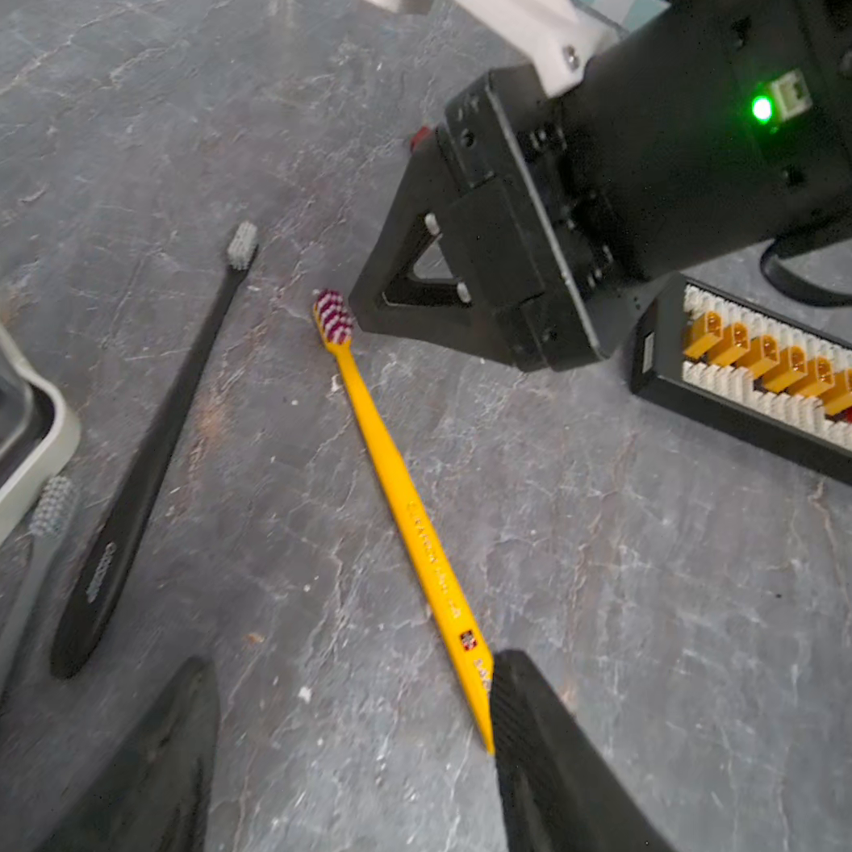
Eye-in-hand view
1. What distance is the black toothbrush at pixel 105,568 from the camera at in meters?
0.188 m from the camera.
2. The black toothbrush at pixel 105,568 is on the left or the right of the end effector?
I'm going with left.
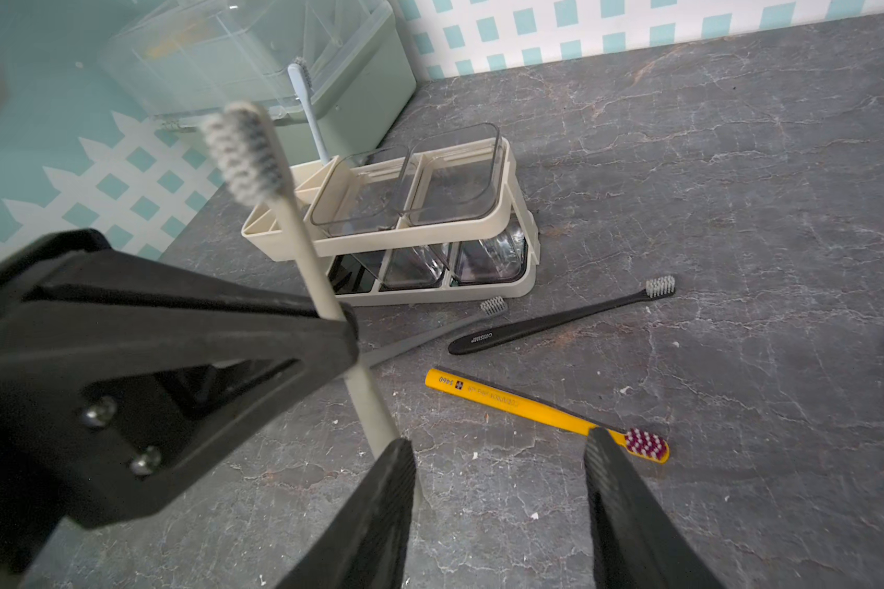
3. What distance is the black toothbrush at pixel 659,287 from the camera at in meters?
0.260 m from the camera.
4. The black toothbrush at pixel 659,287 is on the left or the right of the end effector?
I'm going with right.
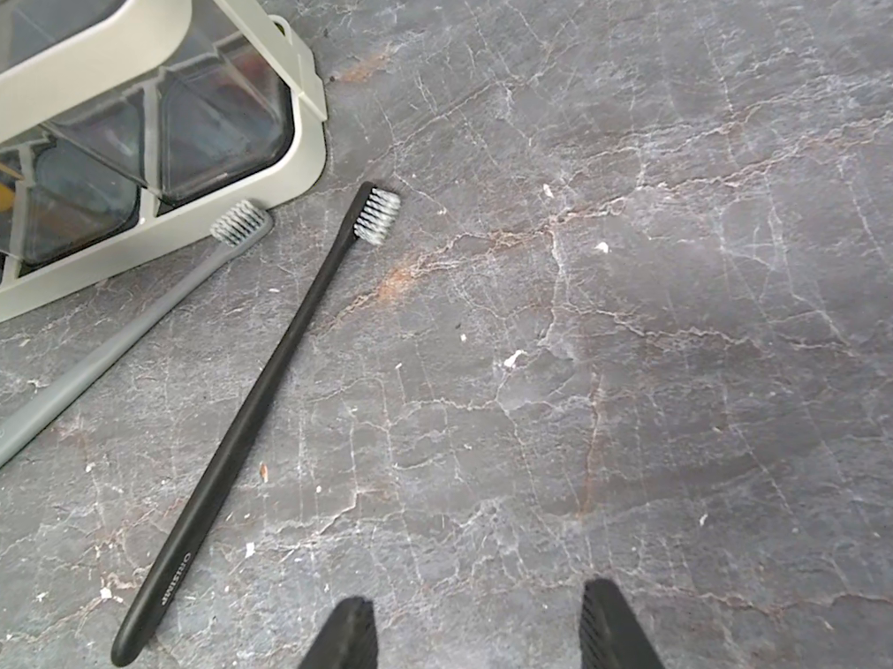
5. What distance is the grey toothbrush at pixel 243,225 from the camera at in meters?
0.246 m from the camera.
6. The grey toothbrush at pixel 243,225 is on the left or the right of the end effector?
I'm going with left.
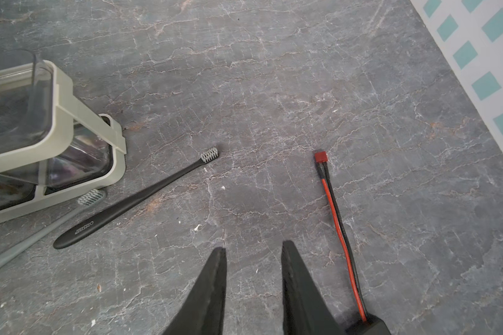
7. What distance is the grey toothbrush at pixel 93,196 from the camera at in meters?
0.231 m from the camera.
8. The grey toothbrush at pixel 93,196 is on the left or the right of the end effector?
I'm going with left.
